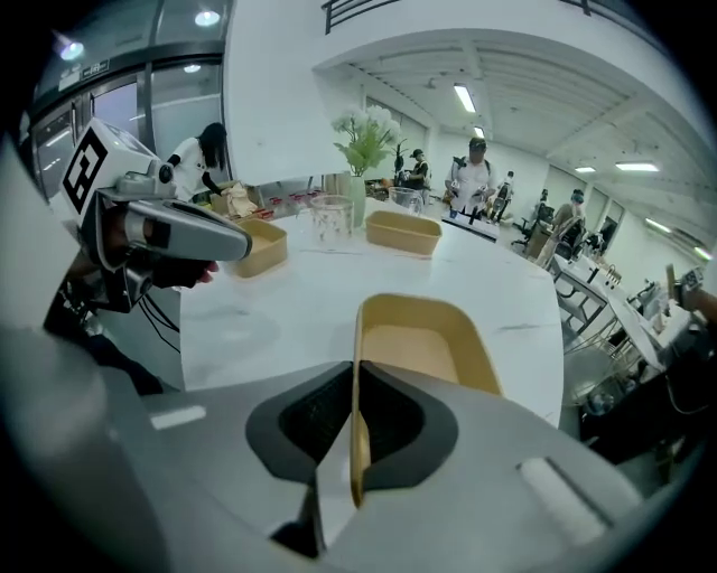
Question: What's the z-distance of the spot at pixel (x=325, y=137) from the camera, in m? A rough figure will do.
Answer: 2.21 m.

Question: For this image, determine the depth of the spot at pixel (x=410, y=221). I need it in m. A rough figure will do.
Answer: 0.42 m.

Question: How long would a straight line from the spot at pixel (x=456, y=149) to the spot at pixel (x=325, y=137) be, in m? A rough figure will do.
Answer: 3.72 m.

